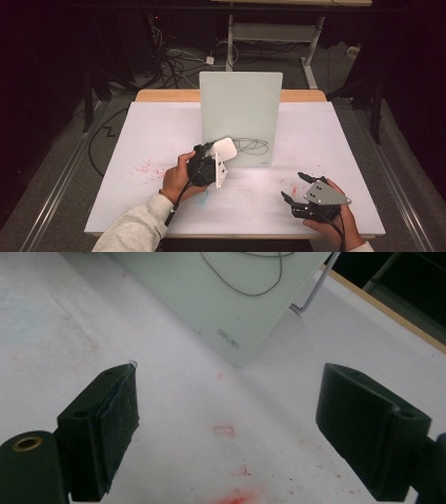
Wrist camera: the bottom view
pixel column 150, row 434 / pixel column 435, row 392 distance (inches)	11.8
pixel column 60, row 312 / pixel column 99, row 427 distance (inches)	6.5
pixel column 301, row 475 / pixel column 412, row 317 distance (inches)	56.1
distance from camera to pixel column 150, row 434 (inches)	6.4
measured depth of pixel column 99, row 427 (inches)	2.7
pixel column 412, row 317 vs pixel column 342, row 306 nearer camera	pixel column 342, row 306
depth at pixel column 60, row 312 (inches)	7.7
